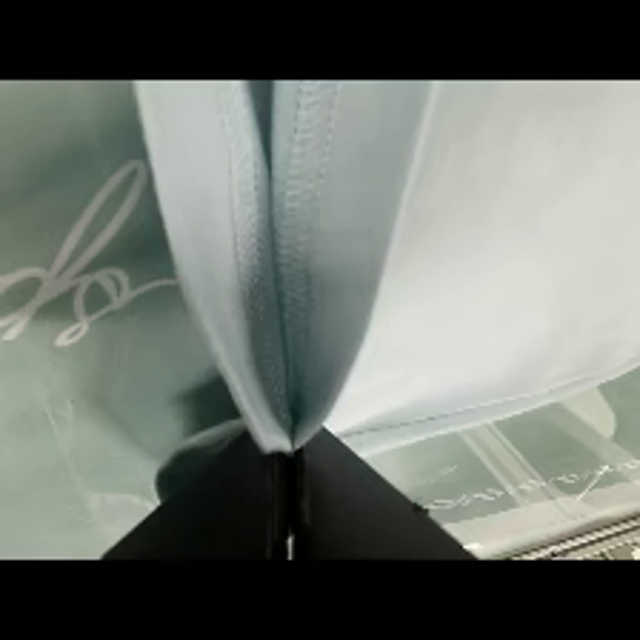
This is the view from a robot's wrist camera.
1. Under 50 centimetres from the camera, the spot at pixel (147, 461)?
Yes
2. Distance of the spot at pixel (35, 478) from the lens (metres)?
Approximately 0.177 metres
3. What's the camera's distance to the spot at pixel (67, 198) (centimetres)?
Approximately 13.0 centimetres
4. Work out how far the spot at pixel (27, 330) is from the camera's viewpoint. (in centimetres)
Approximately 14.5 centimetres
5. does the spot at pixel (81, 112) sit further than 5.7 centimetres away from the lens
Yes
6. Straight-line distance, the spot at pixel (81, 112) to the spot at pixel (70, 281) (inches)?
Approximately 1.5 inches
